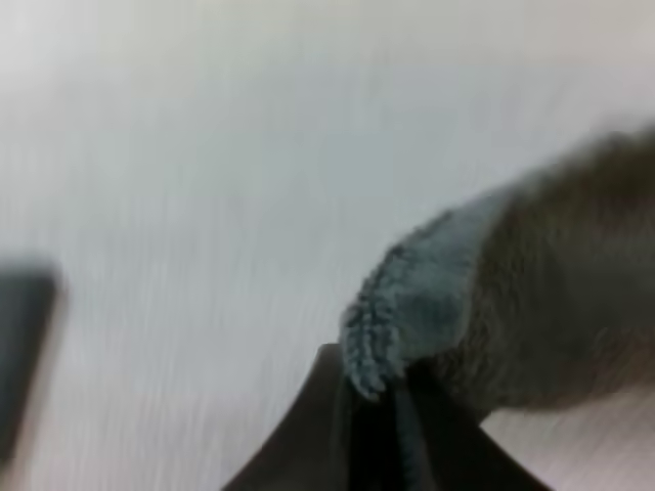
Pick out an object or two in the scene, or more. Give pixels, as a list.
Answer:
- towel [513,306]

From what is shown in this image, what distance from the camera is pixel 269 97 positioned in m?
0.413

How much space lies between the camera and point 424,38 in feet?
1.272

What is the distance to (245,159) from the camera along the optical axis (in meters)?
0.403

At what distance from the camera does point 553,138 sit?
0.336 m

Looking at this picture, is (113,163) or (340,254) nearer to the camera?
(340,254)

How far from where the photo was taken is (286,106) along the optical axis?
406 mm

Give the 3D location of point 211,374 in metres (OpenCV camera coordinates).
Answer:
(-0.071, 0.069, 0.359)

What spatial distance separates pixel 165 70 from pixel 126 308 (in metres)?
0.179

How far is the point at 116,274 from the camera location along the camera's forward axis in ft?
1.339

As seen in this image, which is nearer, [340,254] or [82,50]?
[340,254]

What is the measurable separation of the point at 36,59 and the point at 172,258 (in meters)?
0.243

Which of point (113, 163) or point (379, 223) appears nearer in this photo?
point (379, 223)

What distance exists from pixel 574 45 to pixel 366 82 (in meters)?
0.121

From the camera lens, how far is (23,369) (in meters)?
0.398

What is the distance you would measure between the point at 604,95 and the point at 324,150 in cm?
15.9

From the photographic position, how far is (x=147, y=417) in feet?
1.197

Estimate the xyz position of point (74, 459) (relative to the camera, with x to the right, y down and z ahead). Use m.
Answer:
(-0.155, 0.122, 0.374)
